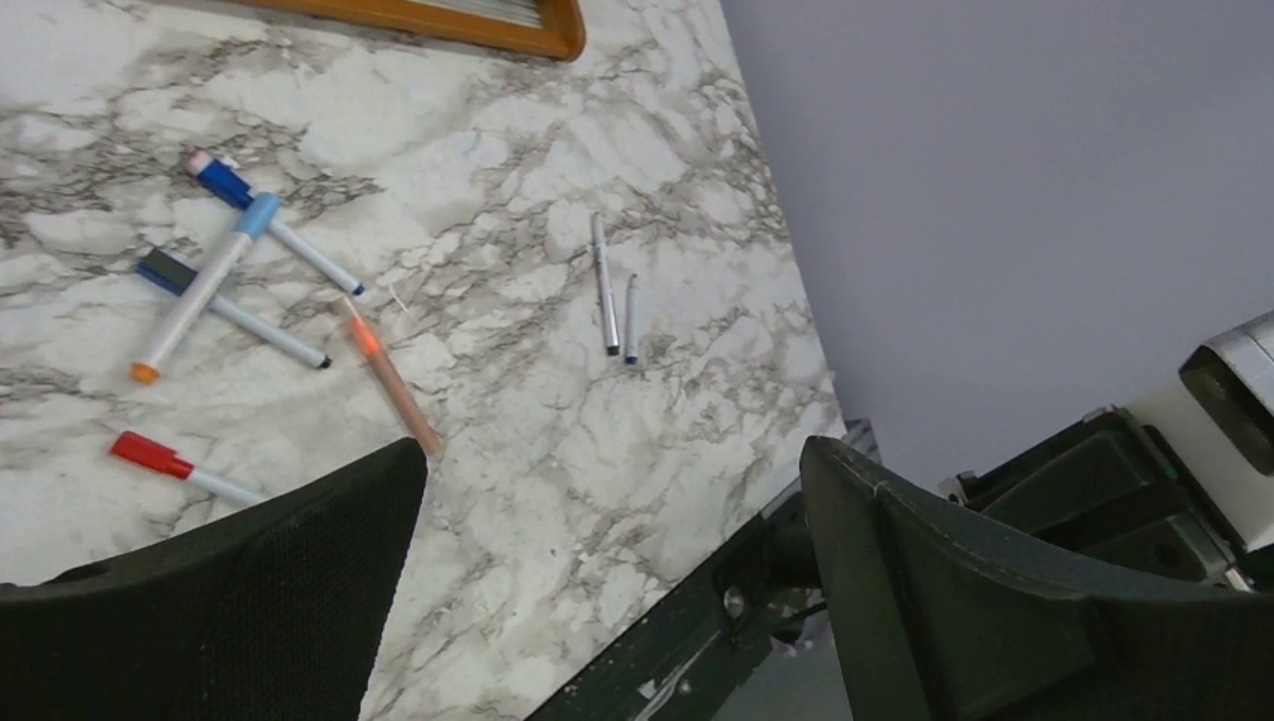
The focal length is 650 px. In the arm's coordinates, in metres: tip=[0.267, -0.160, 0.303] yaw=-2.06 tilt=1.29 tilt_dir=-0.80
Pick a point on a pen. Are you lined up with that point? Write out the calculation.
Pen: at (197, 296)
Spot straight below the gripper: (218, 510)
Offset right in the image ≈ -0.031 m
Offset up in the image ≈ 0.103 m
Image right, in the arm's axes = (cos(yaw), sin(yaw)) = (cos(-2.06), sin(-2.06)) = (-0.470, -0.883)
Image up, in the arm's axes = (-sin(yaw), cos(yaw)) = (0.883, -0.470)
Move = offset right × image right + offset up × image up = -0.031 × (-0.470, -0.883) + 0.103 × (0.883, -0.470) = (0.106, -0.021) m
Goal = tip + move = (0.267, -0.160) + (0.106, -0.021) = (0.373, -0.181) m
Length of the move = √(0.106² + (-0.021)²) = 0.108 m
Lined up (within 0.02 m)? 0.108 ≥ 0.02, so no
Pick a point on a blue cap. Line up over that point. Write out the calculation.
Blue cap: at (254, 221)
Spot straight below the gripper: (218, 510)
Offset right in the image ≈ -0.012 m (measured parallel to the ground, though from here the point appears right of the landing spot)
Offset up in the image ≈ 0.153 m
Image right, in the arm's axes = (cos(yaw), sin(yaw)) = (cos(-2.06), sin(-2.06)) = (-0.470, -0.883)
Image up, in the arm's axes = (-sin(yaw), cos(yaw)) = (0.883, -0.470)
Move = offset right × image right + offset up × image up = -0.012 × (-0.470, -0.883) + 0.153 × (0.883, -0.470) = (0.141, -0.061) m
Goal = tip + move = (0.267, -0.160) + (0.141, -0.061) = (0.408, -0.221) m
Length of the move = √(0.141² + (-0.061)²) = 0.154 m
Already lined up (within 0.02 m)? 0.154 ≥ 0.02, so no
